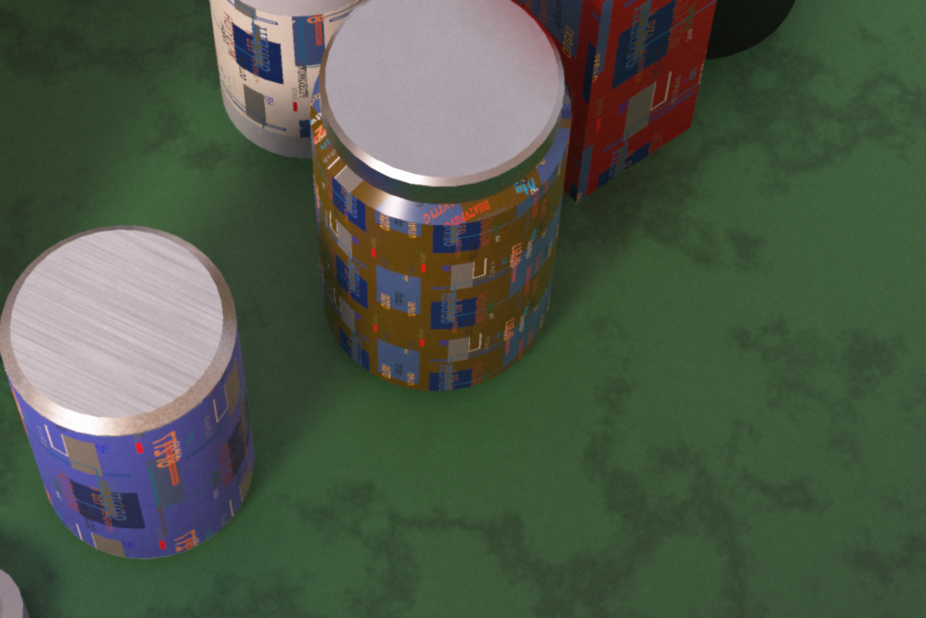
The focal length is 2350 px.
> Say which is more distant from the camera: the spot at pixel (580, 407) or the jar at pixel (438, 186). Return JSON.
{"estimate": "spot at pixel (580, 407)"}
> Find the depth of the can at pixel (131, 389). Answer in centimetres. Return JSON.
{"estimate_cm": 72.0}
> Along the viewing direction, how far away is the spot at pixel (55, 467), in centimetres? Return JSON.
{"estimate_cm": 75.8}
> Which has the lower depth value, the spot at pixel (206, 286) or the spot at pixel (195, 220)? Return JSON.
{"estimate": "spot at pixel (206, 286)"}
